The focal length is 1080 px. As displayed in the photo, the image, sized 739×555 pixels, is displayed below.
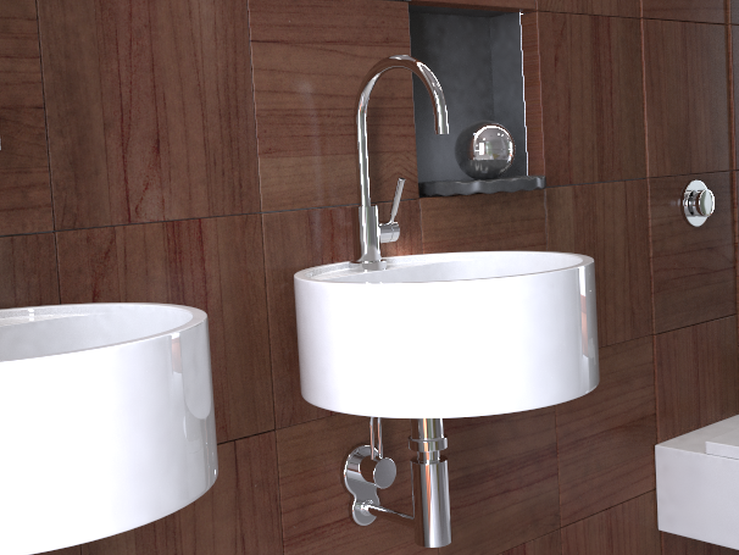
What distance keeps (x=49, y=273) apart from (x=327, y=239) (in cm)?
45

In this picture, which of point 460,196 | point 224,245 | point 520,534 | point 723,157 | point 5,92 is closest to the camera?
point 5,92

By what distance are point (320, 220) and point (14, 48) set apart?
52cm

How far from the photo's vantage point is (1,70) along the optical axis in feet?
4.25

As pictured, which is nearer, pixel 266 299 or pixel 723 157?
pixel 266 299

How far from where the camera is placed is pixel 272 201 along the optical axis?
5.14 ft

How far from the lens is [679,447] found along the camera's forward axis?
7.18 feet

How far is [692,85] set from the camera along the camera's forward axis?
2258mm

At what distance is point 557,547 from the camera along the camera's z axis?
6.65ft

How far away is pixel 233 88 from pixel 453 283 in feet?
1.48

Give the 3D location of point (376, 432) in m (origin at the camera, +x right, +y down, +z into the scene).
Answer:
(0.01, 0.24, 1.72)

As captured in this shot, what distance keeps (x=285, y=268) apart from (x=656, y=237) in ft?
3.06

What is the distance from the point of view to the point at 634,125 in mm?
2139

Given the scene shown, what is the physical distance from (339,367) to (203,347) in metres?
0.32

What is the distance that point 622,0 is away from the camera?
2.10 meters

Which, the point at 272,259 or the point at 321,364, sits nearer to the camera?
the point at 321,364

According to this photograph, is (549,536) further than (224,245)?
Yes

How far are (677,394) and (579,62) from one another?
732 mm

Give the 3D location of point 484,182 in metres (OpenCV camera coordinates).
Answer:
(0.19, -0.15, 1.75)

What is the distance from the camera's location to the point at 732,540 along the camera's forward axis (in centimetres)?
210

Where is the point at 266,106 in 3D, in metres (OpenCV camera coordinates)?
(-0.15, -0.25, 1.55)

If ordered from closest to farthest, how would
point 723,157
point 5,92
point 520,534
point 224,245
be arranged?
point 5,92 → point 224,245 → point 520,534 → point 723,157

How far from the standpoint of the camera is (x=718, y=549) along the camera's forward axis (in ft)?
7.83
